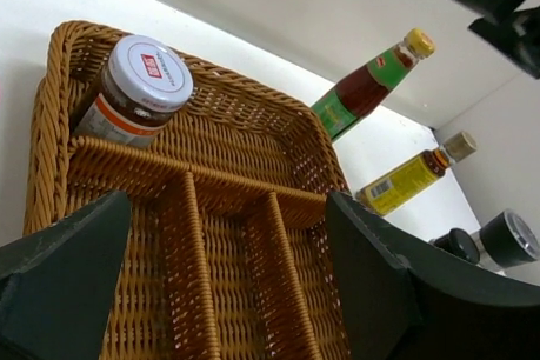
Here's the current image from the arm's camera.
Prompt: What would the white-capped jar @ column 145, row 82 measure tip to tip? Roughly is fine.
Response: 3 inches

Prompt: Depth to the white-capped jar @ column 145, row 82, please. Roughly is fine.
Response: 12 inches

Prompt: Is the white-capped jar @ column 145, row 82 small enough across to fit a 5 inches opening?
Response: Yep

